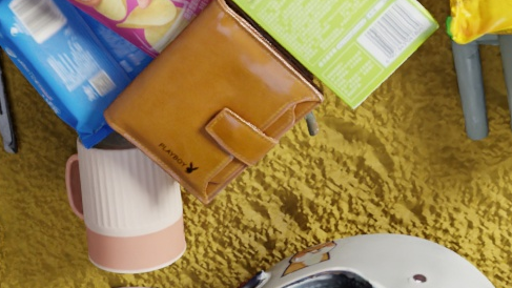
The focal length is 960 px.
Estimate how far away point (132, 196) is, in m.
0.77
